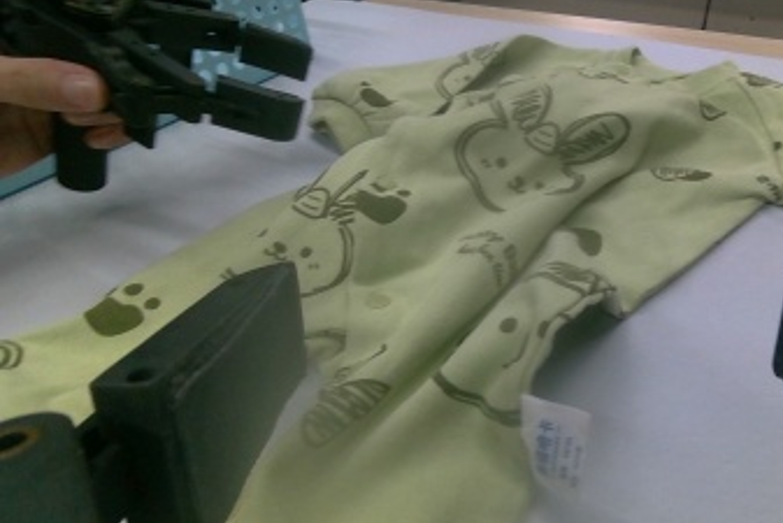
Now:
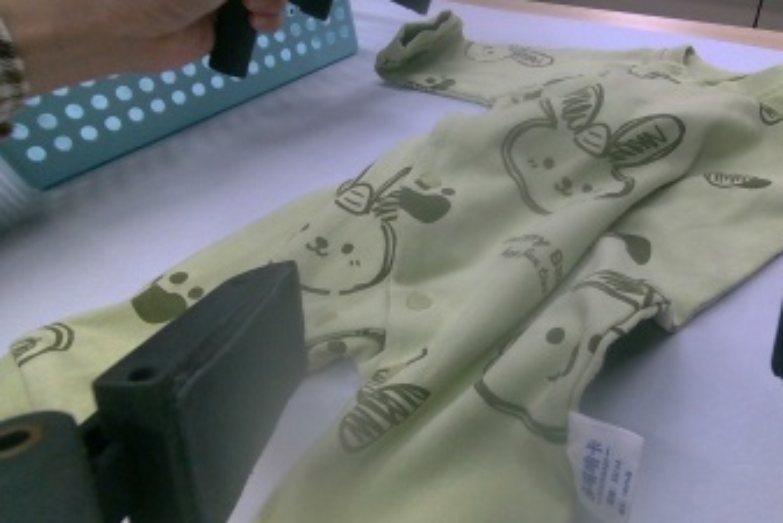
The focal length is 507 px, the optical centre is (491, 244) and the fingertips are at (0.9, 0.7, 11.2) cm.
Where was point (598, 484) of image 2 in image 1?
[551, 461]
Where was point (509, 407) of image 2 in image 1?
[467, 396]
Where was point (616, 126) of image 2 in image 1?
[565, 125]
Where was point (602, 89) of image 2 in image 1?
[551, 90]
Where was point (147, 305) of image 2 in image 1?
[101, 318]
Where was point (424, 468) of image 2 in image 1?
[387, 459]
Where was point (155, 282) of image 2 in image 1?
[109, 294]
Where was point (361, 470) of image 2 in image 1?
[325, 464]
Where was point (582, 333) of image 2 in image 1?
[532, 321]
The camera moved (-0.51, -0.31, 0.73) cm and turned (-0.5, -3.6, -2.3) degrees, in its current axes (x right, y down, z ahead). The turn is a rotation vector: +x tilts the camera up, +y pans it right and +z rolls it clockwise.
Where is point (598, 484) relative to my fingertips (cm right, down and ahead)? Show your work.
In image 1: (551, 461)
Lens distortion: small
Without the rotation = (551, 461) rotated by (0.5, 3.6, 2.3) degrees = (575, 461)
Shift in x = 575 - 598 = -23 px
Pixels from centre = 575 - 491 = 84 px
Depth = (focal length * move right - pixels from centre * move ahead) / shift = (507 * (-0.51) - 84 * 0.73) / (-23) = (-258.57 - 61.32) / (-23) = -319.89 / (-23) = 13.9 cm
Right of the camera = (x - centre x) * depth / focal length = (598 - 491) * 13.9 / 507 = 2.9 cm
Down from the camera = (y - centre y) * depth / focal length = (484 - 244) * 13.9 / 507 = 6.6 cm
Offset = (right, down, depth) - fingertips = (2.9, 6.6, 13.9) - (0.9, 0.7, 11.2) = (2.0, 5.9, 2.7) cm
Is that point where the fingertips would close? no
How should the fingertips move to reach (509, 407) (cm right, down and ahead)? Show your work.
In image 1: (467, 396)
Lens distortion: small
Without the rotation = (467, 396) rotated by (0.5, 3.6, 2.3) degrees = (493, 391)
Shift in x = 493 - 509 = -16 px
Pixels from centre = 493 - 491 = 2 px
Depth = (focal length * move right - pixels from centre * move ahead) / shift = (507 * (-0.51) - 2 * 0.73) / (-16) = (-258.57 - 1.46) / (-16) = -260.03 / (-16) = 16.3 cm
Right of the camera = (x - centre x) * depth / focal length = (509 - 491) * 16.3 / 507 = 0.6 cm
Down from the camera = (y - centre y) * depth / focal length = (407 - 244) * 16.3 / 507 = 5.2 cm
Offset = (right, down, depth) - fingertips = (0.6, 5.2, 16.3) - (0.9, 0.7, 11.2) = (-0.3, 4.5, 5.1) cm
Is that point where the fingertips would close? no
